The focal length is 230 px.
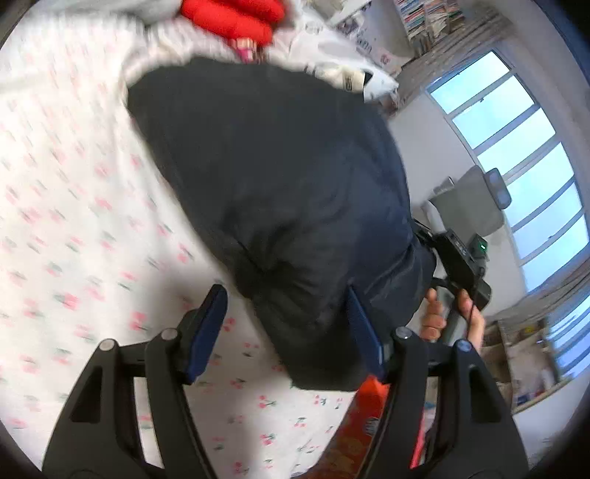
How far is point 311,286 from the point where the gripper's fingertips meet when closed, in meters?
0.021

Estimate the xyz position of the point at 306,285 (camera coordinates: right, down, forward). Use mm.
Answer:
(11, 24, 118)

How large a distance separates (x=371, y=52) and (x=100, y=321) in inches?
90.05

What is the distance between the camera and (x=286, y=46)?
609 millimetres

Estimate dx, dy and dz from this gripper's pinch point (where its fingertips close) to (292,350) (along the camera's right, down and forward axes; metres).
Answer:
(0.005, 0.036, 0.001)

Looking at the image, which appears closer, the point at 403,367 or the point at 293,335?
the point at 403,367

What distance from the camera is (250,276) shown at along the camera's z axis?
0.456 feet

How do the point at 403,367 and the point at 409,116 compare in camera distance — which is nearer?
the point at 403,367

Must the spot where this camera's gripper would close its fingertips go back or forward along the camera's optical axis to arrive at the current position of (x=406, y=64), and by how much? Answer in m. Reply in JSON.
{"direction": "forward", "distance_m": 1.550}

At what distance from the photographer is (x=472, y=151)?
5.780 feet

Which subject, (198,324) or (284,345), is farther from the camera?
(284,345)

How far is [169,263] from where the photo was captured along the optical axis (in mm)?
142

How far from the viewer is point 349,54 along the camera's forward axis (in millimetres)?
563

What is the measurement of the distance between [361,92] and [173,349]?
71.2cm

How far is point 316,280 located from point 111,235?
5.23 inches

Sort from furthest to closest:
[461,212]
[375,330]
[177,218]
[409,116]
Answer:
[409,116] → [461,212] → [177,218] → [375,330]

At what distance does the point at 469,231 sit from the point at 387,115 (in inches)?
63.45

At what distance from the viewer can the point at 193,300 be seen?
142 mm

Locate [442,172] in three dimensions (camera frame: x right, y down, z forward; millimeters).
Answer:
(1727, -719, 2022)

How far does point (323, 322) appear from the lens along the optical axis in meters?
0.119

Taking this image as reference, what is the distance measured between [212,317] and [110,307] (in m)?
0.069

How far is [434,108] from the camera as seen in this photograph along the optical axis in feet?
6.163

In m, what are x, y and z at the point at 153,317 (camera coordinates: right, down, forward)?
(-0.082, 0.049, 0.119)

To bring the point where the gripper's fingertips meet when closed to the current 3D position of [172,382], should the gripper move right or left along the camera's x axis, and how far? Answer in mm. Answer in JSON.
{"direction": "left", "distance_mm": 35}

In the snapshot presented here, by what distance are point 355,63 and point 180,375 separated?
0.820 metres

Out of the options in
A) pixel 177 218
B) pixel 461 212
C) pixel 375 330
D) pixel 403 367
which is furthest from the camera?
pixel 461 212

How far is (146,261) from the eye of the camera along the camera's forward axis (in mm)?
131
